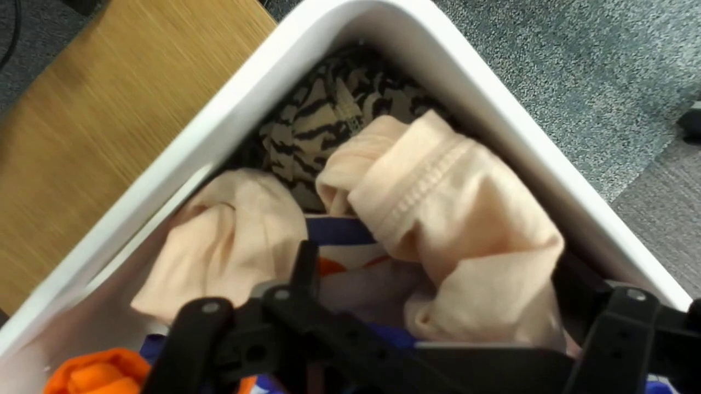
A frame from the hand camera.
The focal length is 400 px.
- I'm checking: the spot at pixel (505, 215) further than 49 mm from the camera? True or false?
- true
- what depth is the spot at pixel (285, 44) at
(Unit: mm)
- I'd say 102 mm.
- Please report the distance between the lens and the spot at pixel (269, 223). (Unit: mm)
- It's roughly 157 mm from the lens.
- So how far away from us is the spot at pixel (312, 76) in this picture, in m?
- It's 0.173 m away.
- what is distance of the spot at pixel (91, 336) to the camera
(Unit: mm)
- Estimated at 272 mm.
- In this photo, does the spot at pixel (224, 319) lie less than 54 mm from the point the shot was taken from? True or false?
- false
